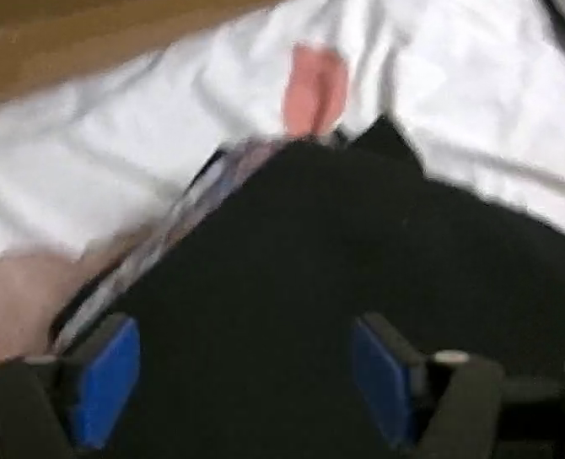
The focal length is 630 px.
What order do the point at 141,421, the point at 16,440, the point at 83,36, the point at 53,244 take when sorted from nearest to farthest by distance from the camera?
1. the point at 16,440
2. the point at 141,421
3. the point at 53,244
4. the point at 83,36

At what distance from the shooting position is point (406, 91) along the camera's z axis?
410 millimetres

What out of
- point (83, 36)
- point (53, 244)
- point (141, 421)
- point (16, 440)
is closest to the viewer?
point (16, 440)

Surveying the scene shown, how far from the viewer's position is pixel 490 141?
1.329 feet

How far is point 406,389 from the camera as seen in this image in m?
0.10

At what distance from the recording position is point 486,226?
1.105ft

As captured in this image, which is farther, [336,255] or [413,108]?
[413,108]

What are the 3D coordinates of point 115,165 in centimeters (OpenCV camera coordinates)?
(-10.7, -4.0, 39.3)

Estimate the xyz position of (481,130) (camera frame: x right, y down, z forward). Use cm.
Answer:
(13.5, -6.5, 40.7)

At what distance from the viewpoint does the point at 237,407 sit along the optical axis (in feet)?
0.95

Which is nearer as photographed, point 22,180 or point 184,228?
point 184,228

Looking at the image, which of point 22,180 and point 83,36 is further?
point 83,36

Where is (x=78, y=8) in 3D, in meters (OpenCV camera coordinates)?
(-0.164, -0.177, 0.465)

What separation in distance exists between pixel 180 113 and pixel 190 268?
5.72 inches

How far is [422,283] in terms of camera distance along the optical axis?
323mm

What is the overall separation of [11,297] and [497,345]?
0.28 meters

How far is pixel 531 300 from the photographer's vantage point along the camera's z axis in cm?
32.1

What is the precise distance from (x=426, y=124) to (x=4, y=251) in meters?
0.28

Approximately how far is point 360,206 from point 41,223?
0.20m

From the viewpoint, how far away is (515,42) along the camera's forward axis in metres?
0.43

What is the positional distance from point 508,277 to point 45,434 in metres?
0.29

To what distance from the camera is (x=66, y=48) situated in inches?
17.98

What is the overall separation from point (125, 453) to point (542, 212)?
287mm
